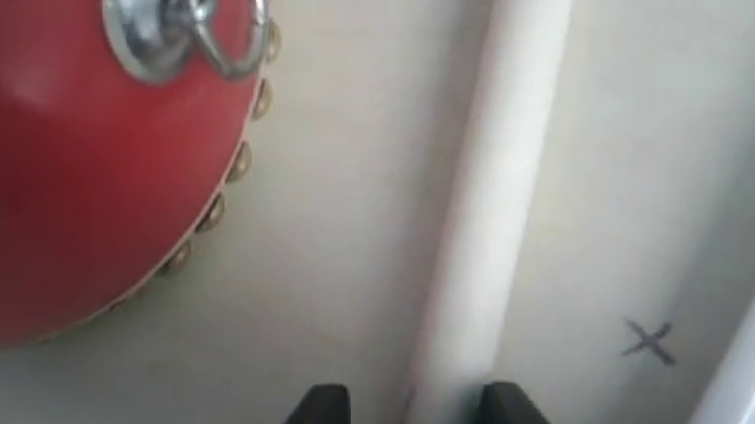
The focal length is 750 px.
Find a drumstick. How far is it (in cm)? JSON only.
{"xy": [513, 156], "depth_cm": 13.4}
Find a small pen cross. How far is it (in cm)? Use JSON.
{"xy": [650, 342], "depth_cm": 13.1}
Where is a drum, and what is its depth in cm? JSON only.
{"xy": [64, 156], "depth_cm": 10.0}
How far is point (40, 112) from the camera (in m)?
0.094
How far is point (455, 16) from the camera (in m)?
0.158
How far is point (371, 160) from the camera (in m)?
0.156
